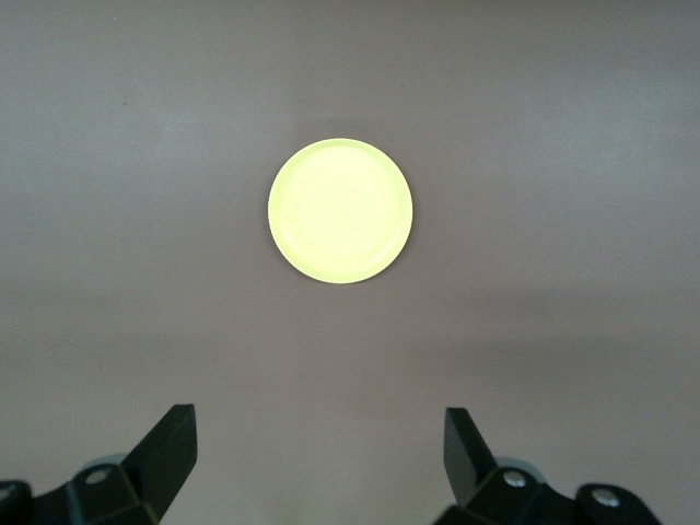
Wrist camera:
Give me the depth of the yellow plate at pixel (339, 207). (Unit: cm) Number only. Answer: 55.1
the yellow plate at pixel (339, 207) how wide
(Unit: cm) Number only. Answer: 18.4
